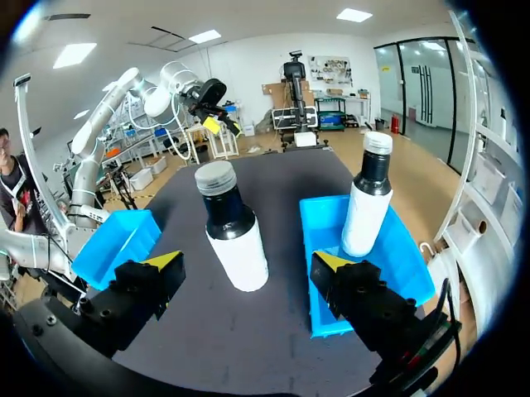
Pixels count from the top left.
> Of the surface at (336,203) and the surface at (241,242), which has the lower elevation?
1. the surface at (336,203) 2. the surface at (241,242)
1.
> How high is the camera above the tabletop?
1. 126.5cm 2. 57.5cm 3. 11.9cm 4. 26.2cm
4.
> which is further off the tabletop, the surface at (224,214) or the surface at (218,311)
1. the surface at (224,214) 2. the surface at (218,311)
1.
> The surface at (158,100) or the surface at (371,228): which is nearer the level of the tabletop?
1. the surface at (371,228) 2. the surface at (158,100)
1.
